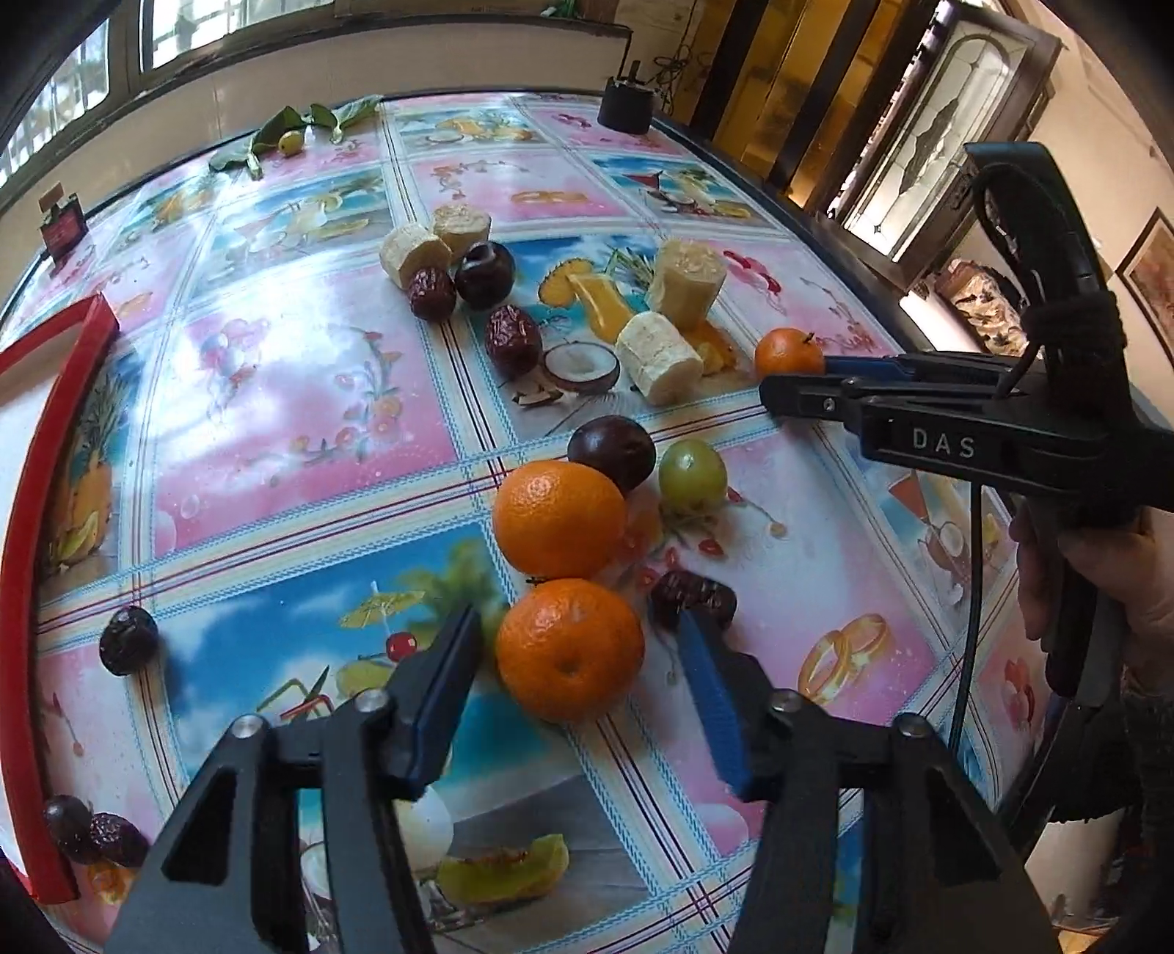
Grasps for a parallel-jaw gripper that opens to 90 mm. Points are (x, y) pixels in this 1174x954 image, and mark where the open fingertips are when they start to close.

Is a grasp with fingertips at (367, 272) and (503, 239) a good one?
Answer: Yes

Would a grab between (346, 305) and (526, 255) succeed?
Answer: Yes

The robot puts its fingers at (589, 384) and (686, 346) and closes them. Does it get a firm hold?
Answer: Yes

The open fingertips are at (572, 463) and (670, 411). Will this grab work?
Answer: No

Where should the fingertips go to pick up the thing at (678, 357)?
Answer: [[616, 307], [723, 440]]

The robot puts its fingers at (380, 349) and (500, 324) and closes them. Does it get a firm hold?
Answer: No

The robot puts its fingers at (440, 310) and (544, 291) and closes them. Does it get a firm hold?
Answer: No

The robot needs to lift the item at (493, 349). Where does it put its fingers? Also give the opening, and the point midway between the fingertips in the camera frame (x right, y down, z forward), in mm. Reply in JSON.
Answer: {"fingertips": [[456, 357], [564, 346]], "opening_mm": 41, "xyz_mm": [-26, -54, 161]}

